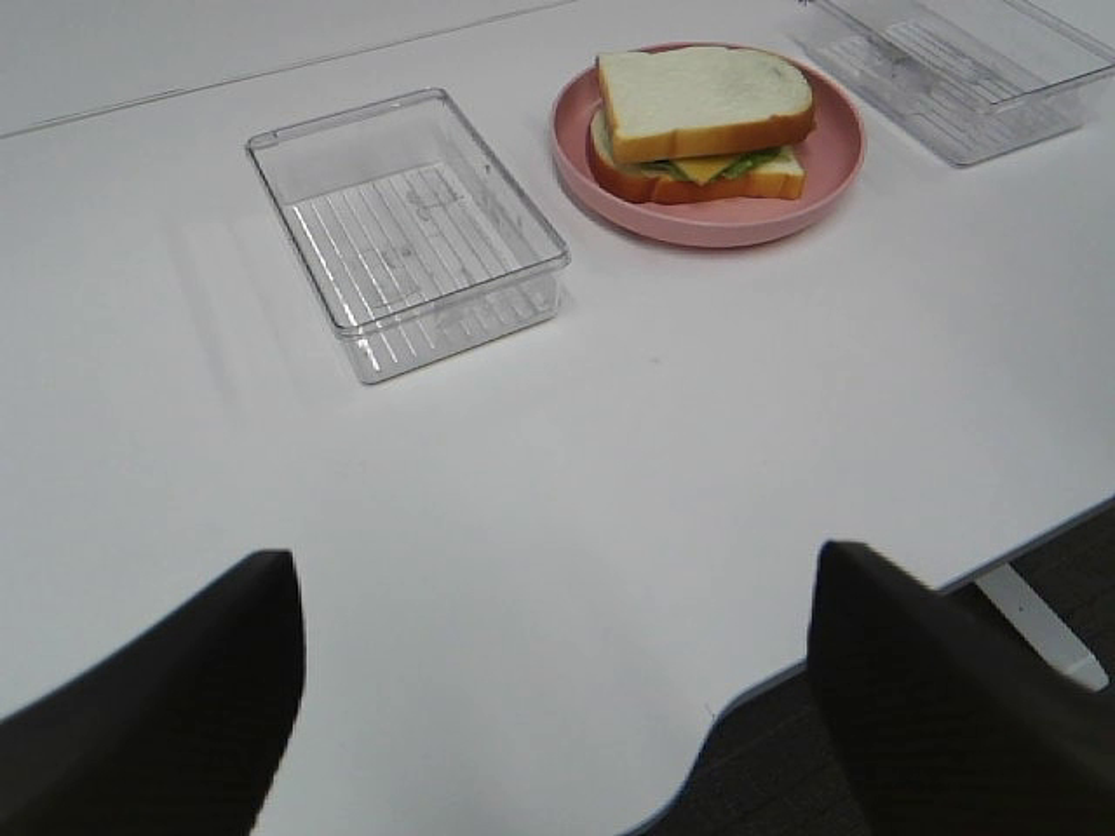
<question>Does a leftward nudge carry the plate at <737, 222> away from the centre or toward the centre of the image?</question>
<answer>Toward the centre.</answer>
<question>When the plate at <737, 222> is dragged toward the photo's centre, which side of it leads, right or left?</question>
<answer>Left.</answer>
